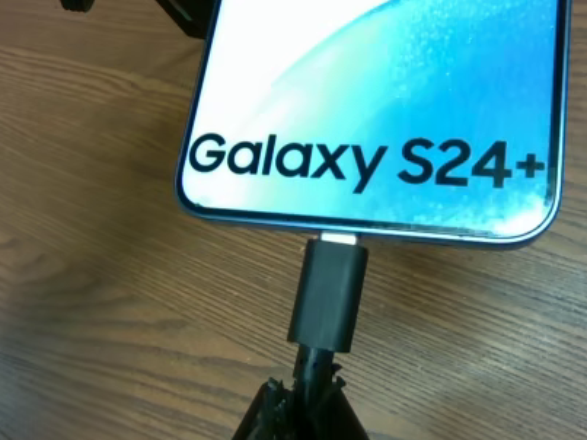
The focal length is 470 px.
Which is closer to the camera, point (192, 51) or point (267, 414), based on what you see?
point (267, 414)

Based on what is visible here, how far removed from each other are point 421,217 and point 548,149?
0.080 ft

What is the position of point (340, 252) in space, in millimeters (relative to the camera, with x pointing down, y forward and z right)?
(6, 89, 9)

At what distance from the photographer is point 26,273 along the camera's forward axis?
0.373m

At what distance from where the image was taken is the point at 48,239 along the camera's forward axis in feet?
1.234

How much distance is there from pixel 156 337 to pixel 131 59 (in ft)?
0.794

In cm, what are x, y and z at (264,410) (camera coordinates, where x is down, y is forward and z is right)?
(3.1, 7.6, -0.5)

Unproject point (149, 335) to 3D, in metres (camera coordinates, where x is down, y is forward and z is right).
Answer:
(0.077, 0.314, -0.095)

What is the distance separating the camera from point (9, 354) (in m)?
0.353

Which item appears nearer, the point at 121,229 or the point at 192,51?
the point at 121,229

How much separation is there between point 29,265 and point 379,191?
14.38 inches

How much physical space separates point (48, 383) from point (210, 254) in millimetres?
147

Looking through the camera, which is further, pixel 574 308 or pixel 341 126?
pixel 574 308

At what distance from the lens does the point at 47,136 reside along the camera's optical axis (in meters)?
0.418

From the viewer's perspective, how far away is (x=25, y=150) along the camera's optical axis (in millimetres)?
421

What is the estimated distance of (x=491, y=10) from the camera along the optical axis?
0.088 metres

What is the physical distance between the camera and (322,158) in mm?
91

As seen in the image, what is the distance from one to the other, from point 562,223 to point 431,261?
2.84 inches

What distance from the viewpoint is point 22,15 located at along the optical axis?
0.493 meters

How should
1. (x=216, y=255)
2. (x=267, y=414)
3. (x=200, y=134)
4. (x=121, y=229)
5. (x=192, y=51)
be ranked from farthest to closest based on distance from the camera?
1. (x=192, y=51)
2. (x=121, y=229)
3. (x=216, y=255)
4. (x=200, y=134)
5. (x=267, y=414)

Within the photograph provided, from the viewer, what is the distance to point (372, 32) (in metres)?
0.094

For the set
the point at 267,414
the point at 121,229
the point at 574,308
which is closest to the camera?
the point at 267,414

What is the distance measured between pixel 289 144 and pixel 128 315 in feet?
0.882
